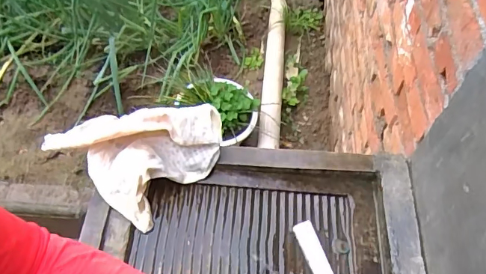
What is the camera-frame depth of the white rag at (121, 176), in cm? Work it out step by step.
Edge pixels: (41, 150), (219, 150)
Physical span parallel to the image plane ~ 30.1 cm
Apparent span = 219 - 41 = 178 px
Focal length ~ 430 px
Depth = focal length * physical span / apparent span = 430 * 30.1 / 178 = 72.7 cm
